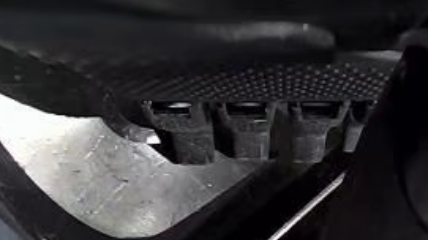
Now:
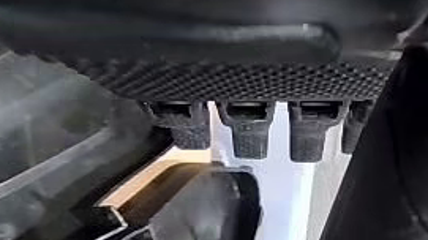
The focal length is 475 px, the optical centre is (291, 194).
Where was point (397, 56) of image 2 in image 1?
on the gripper
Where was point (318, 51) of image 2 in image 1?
on the gripper
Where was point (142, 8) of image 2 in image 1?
on the gripper
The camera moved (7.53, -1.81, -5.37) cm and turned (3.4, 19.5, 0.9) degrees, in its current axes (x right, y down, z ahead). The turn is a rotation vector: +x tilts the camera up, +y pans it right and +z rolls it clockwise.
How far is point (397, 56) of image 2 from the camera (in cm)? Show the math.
In image 1: it moves with the camera, so can't triangulate
Depth by eye ~ 6.8 cm
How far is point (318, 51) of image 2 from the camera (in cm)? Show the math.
In image 1: it moves with the camera, so can't triangulate
Depth by eye ~ 6.2 cm
